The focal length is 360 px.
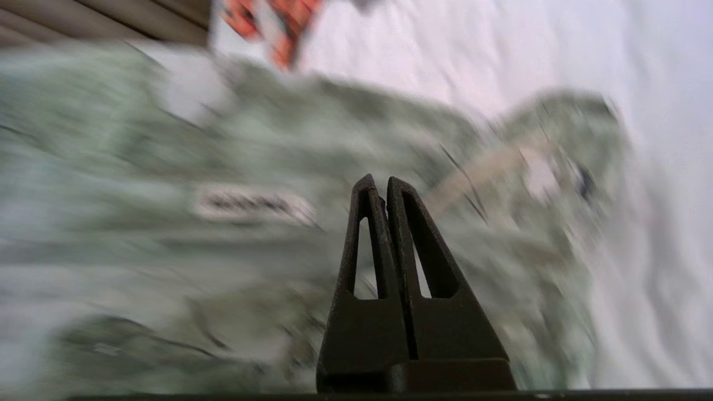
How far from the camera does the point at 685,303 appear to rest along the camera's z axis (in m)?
0.280

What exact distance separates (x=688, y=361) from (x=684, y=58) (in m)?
0.235

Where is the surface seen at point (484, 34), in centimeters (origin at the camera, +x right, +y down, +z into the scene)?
(14.4, -19.0, 40.6)

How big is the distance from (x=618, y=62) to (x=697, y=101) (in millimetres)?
66

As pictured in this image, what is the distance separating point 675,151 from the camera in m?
0.275

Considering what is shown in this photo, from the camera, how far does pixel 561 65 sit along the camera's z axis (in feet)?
1.119

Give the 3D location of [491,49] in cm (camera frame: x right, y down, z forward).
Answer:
(14.8, -17.0, 39.8)

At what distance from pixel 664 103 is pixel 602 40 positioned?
79mm

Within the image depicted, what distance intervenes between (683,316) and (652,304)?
20mm

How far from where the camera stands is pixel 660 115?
283 millimetres

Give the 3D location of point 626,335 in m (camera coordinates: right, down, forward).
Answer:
(0.229, 0.113, 0.301)

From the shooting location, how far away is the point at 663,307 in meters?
0.289

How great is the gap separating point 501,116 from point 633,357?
248 mm

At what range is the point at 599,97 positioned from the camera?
31.5cm

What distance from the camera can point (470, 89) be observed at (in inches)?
16.17

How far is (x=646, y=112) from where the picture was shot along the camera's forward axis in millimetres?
289

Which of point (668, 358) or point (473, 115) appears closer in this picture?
point (668, 358)

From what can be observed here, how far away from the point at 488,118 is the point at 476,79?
2.06 inches

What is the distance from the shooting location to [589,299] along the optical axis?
314 millimetres
